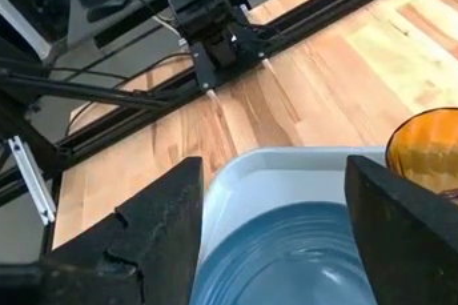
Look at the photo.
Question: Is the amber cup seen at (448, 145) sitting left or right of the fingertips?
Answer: right

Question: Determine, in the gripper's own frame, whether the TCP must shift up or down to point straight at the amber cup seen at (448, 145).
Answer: down

